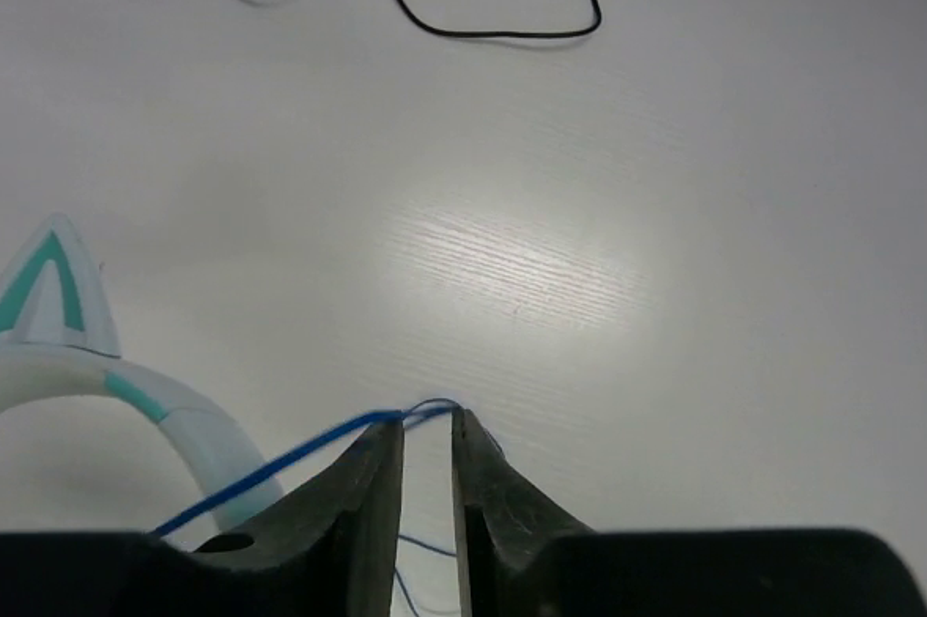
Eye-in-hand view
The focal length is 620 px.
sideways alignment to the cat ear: Left by 11.1 cm
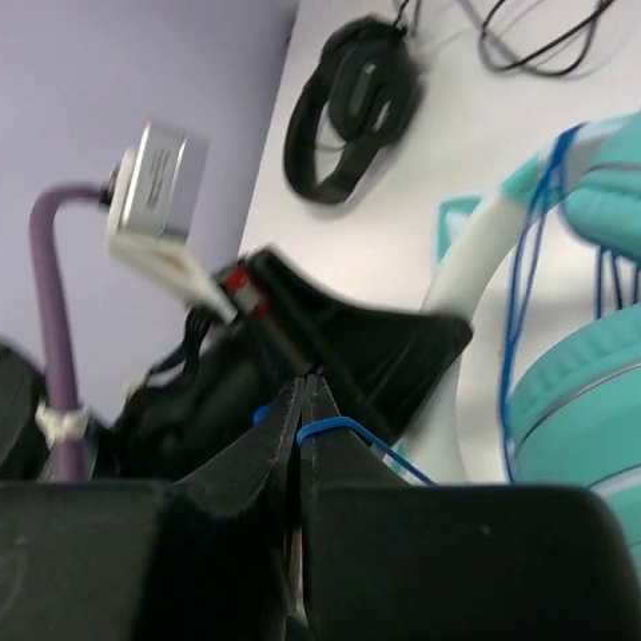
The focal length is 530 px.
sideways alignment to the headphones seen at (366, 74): Right by 4.1 cm
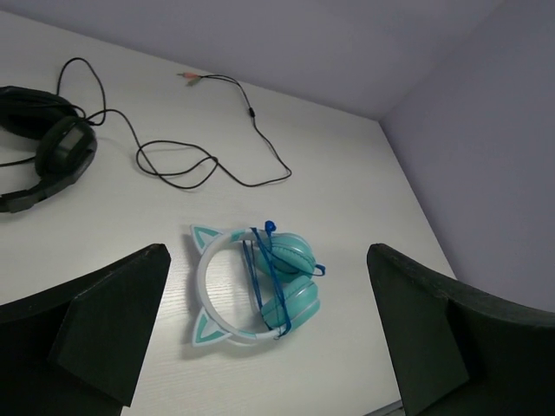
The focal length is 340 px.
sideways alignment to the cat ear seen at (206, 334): Left by 8.4 cm
